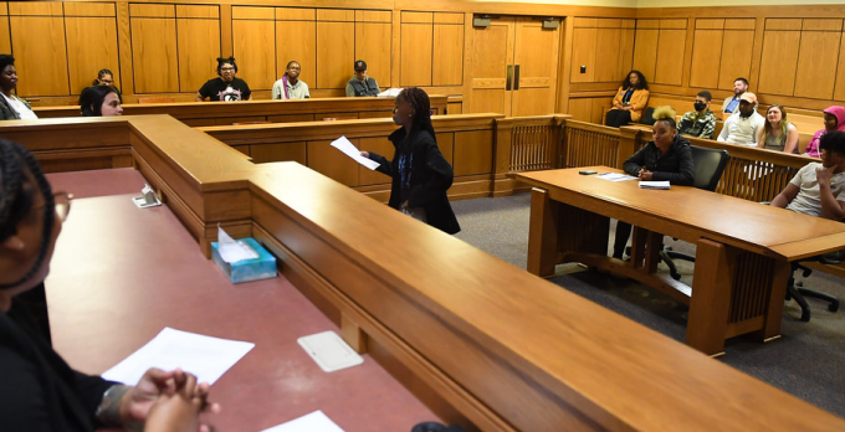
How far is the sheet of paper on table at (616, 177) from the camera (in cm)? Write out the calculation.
Opposite edges: (596, 177), (635, 177)
Actual size ≈ 29.1 cm
Size in the image = 635 − 596 = 39 px
Focal length ≈ 700 px
Distance = focal length × actual size ÷ size in the image = 700 × 29.1 ÷ 39 = 522.3 cm
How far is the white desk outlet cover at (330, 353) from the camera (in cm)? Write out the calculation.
Opposite edges: (297, 340), (363, 360)
Actual size ≈ 20.1 cm
Size in the image = √((363 − 297)² + (360 − 340)²) = 69 px
Distance = focal length × actual size ÷ size in the image = 700 × 20.1 ÷ 69 = 203.9 cm
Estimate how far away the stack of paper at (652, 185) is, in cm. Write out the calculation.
Opposite edges: (638, 185), (670, 185)
Actual size ≈ 22.2 cm
Size in the image = 670 − 638 = 32 px
Distance = focal length × actual size ÷ size in the image = 700 × 22.2 ÷ 32 = 485.6 cm
